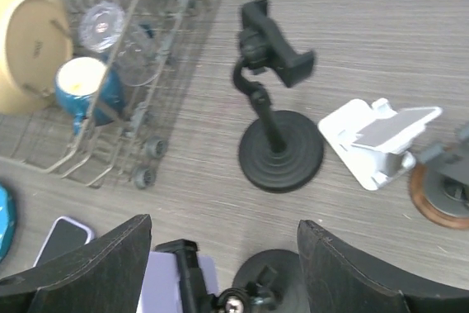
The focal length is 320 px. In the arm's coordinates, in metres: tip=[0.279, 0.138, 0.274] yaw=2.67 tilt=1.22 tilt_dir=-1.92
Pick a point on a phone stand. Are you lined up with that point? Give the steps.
Phone stand: pixel (281, 148)
Where the gripper would land, going straight down: (290, 267)
Error right in the image ≈ -0.002 m
Error up in the image ≈ 0.143 m
Image right, in the arm's axes = (cos(yaw), sin(yaw)) = (cos(2.67), sin(2.67)) = (-0.891, 0.454)
Image up, in the arm's axes = (-sin(yaw), cos(yaw)) = (-0.454, -0.891)
Move = error right · image right + error up · image up = -0.002 · (-0.891, 0.454) + 0.143 · (-0.454, -0.891) = (-0.063, -0.128) m
Target = tip + move = (0.279, 0.138) + (-0.063, -0.128) = (0.216, 0.010) m
Length of the move = √((-0.063)² + (-0.128)²) = 0.143 m
Lined up (within 0.02 m)? 0.143 ≥ 0.02, so no
